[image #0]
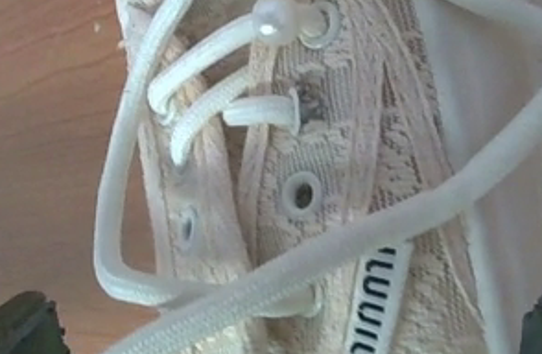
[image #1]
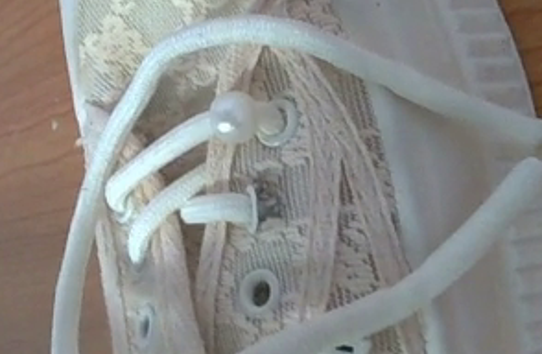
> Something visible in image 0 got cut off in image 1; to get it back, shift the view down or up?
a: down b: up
a: down
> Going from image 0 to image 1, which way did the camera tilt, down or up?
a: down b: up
b: up
